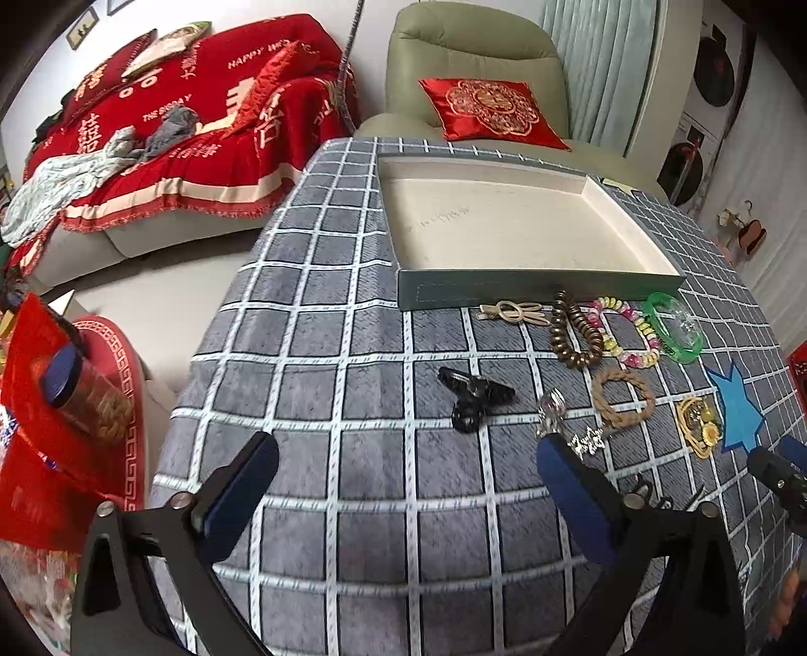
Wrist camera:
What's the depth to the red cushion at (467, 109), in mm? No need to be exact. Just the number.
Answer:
737
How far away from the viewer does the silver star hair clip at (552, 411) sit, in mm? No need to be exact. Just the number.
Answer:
163
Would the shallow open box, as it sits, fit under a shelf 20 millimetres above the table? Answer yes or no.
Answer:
No
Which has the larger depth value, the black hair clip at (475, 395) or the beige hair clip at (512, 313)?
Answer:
beige hair clip
